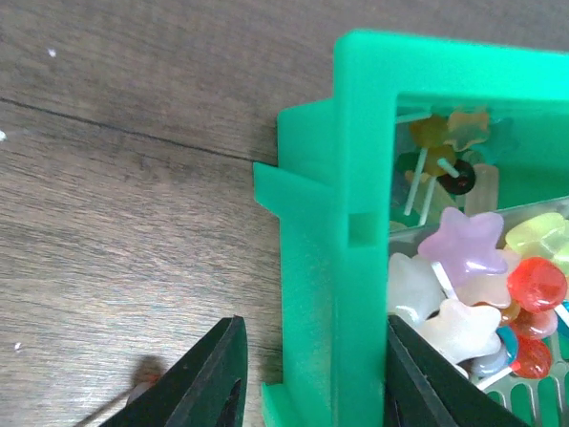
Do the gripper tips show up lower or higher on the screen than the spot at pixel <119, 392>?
In the picture, the gripper tips appear higher than the spot at pixel <119, 392>.
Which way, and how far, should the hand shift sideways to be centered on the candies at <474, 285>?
43mm to the right, approximately.
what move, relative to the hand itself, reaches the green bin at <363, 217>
Looks like 9mm to the right, 39mm up and 9mm back.
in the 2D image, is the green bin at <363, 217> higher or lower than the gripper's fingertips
In the 2D image, the green bin at <363, 217> appears higher than the gripper's fingertips.
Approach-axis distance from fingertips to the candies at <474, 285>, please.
Around 8mm to go.
